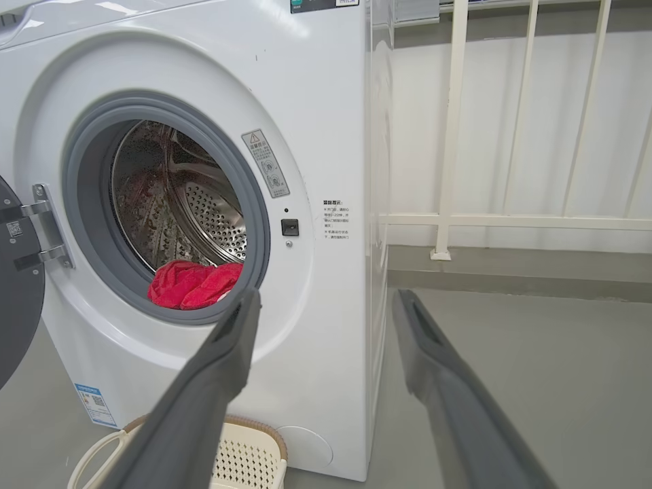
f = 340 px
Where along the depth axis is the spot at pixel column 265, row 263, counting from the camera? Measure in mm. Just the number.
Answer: 460
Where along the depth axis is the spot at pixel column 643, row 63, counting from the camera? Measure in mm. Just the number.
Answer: 1092
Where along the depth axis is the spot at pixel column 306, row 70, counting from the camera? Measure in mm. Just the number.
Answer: 350
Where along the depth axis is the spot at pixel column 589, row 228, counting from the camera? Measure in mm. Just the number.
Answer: 1204
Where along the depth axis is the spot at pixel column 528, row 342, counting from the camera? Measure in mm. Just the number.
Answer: 922
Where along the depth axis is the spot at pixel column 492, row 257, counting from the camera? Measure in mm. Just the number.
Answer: 1333
